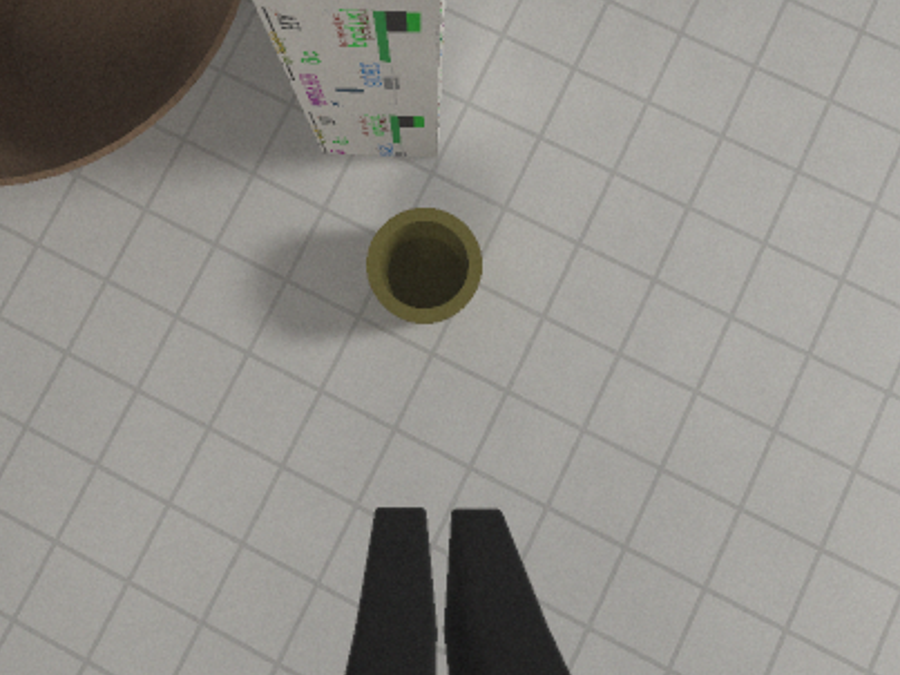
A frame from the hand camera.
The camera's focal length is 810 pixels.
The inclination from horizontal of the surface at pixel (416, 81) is 90 degrees.
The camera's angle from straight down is 4 degrees.
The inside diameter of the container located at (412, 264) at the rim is 2.8 centimeters.
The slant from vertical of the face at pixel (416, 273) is 90 degrees.
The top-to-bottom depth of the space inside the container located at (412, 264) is 2.1 centimeters.
